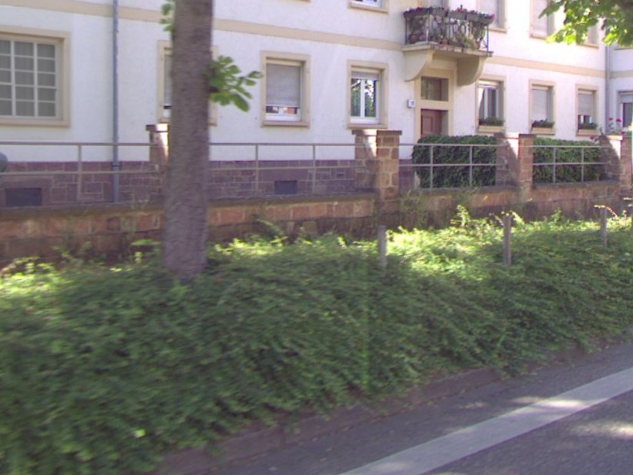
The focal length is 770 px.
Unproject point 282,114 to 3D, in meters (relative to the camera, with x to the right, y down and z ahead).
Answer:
(-0.81, -2.81, 18.17)

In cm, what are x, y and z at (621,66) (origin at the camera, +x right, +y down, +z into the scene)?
(1081, -584, 2745)

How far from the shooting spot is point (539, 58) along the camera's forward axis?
24.5 meters

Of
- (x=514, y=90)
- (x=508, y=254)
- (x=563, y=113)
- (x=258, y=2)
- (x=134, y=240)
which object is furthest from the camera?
(x=563, y=113)

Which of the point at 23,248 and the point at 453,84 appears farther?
the point at 453,84

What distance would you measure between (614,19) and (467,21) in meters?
14.0

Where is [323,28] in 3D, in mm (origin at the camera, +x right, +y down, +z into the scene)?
(176, -4954, 18526)

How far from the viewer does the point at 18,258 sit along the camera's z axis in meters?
8.12

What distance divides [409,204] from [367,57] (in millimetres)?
8482

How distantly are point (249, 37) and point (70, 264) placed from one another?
985 cm

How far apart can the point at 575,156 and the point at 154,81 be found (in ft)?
29.0

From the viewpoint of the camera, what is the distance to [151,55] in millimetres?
15514

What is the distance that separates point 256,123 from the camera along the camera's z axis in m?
17.5

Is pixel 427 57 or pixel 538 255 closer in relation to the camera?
pixel 538 255

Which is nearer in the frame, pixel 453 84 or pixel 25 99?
pixel 25 99

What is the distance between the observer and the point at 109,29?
1484 cm

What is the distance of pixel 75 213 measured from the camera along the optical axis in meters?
8.48

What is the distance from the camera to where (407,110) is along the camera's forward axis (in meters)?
20.7

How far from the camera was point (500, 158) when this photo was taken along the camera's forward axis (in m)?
14.3

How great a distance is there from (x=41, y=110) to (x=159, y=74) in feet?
8.49

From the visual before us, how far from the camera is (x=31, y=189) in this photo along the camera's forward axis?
14.2 m

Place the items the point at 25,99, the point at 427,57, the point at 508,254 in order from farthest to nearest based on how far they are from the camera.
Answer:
1. the point at 427,57
2. the point at 25,99
3. the point at 508,254

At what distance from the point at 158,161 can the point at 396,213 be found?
407cm
